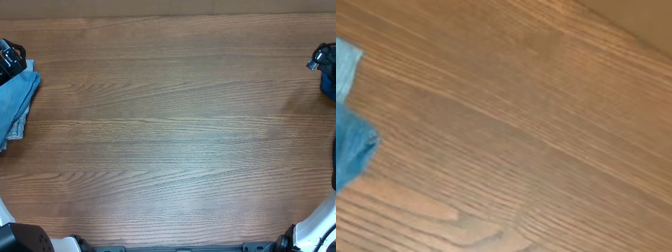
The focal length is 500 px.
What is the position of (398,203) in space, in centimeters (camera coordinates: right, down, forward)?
(-8.0, 5.9, 38.6)

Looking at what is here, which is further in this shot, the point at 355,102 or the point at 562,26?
the point at 562,26

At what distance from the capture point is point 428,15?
1.479 feet

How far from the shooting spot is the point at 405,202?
0.389 metres

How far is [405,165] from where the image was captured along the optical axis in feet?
1.306

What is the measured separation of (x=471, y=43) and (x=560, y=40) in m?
0.095

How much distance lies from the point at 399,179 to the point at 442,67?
107 millimetres

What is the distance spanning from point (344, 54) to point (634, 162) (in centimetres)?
28.1

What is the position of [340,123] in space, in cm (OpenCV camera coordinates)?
(-10.8, -0.1, 33.6)

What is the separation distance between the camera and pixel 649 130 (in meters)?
0.504

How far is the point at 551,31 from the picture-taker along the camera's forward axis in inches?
19.58

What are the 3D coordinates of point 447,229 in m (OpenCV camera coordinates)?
(-0.044, 0.081, 0.393)

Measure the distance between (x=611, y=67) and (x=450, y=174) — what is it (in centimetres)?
21.1

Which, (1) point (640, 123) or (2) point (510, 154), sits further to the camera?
(1) point (640, 123)

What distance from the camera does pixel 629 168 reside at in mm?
479

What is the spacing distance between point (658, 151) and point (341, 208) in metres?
0.307

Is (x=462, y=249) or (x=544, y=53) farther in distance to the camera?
(x=544, y=53)

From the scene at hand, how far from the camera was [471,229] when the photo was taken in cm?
40.0

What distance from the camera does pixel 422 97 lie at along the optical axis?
42.3cm

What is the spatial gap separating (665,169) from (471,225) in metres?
0.213

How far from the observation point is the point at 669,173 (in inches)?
19.49
